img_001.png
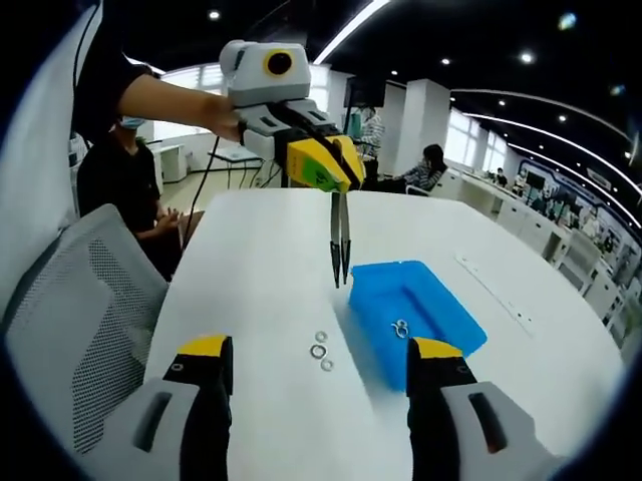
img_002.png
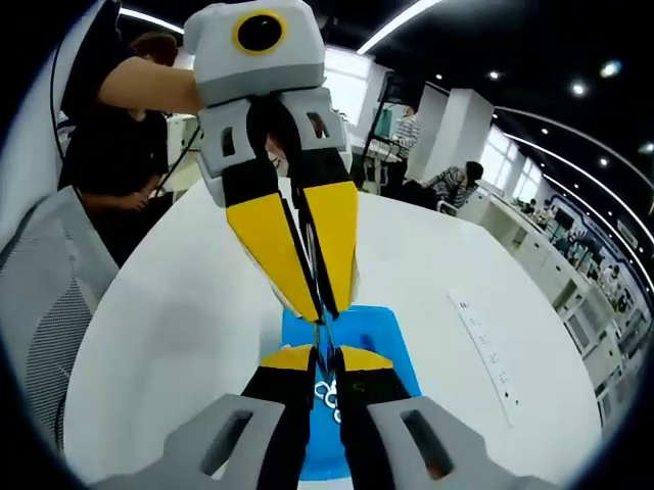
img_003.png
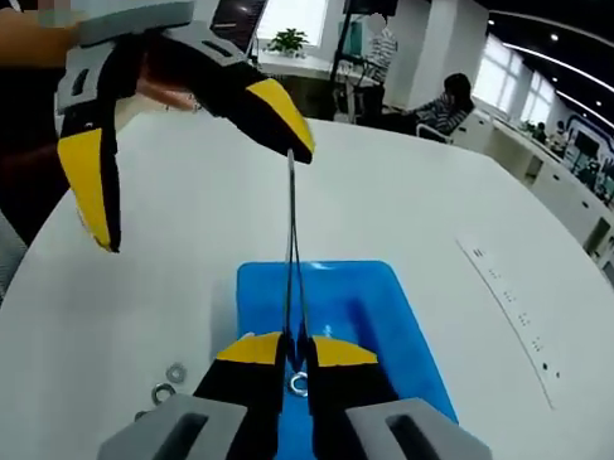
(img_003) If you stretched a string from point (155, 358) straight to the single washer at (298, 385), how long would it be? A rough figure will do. ~0.11 m.
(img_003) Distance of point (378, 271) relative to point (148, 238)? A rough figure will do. ~0.23 m.
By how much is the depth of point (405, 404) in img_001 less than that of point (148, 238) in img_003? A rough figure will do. 0.09 m.
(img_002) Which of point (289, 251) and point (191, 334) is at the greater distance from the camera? Point (191, 334).
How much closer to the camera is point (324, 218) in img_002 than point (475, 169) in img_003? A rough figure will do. 0.57 m.
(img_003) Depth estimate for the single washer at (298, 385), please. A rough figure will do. ~0.17 m.
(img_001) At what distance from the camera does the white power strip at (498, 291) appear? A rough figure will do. ~0.33 m.
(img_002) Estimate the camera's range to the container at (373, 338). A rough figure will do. ~0.24 m.
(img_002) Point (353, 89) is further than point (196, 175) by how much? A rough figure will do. ~1.05 m.
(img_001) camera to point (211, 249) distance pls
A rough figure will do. ~0.36 m.
